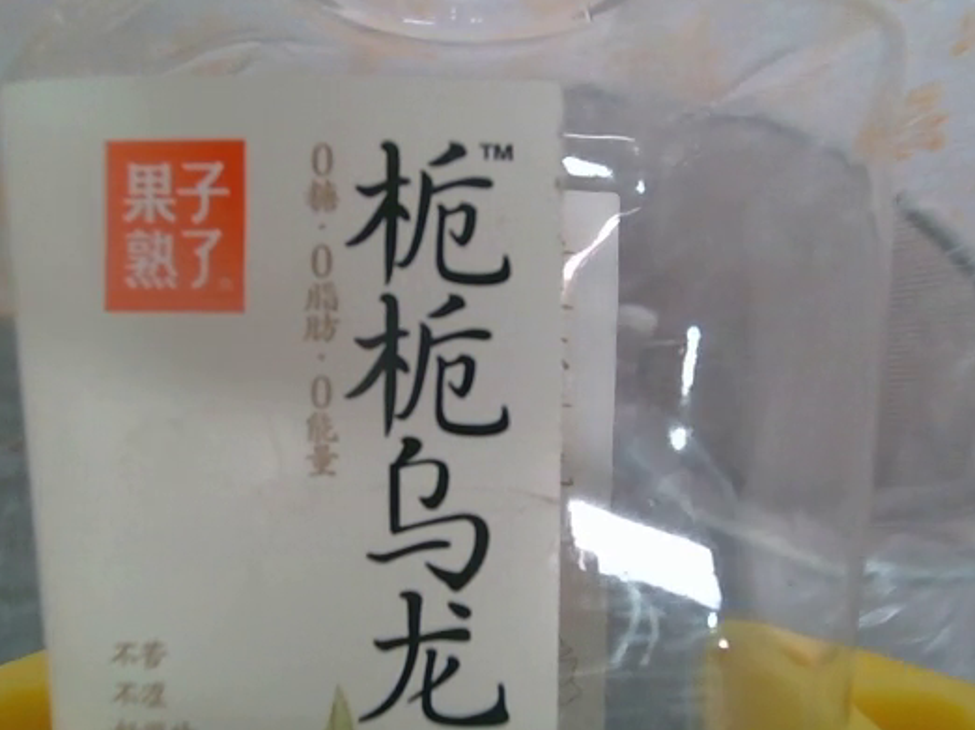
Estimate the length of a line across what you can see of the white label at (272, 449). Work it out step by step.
Physical size ≈ 3.8 cm
Edge pixels: (30, 449), (559, 449)
Apparent size = 559 − 30 = 529 px
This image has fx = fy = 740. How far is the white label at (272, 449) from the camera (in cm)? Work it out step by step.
Distance = focal length × physical size / apparent size = 740 × 3.8 / 529 = 5.3 cm
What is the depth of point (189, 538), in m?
0.05
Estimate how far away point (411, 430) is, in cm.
5.4
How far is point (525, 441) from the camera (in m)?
0.06
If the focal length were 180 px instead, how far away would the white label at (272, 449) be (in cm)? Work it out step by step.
Distance = focal length × physical size / apparent size = 180 × 3.8 / 529 = 1.3 cm
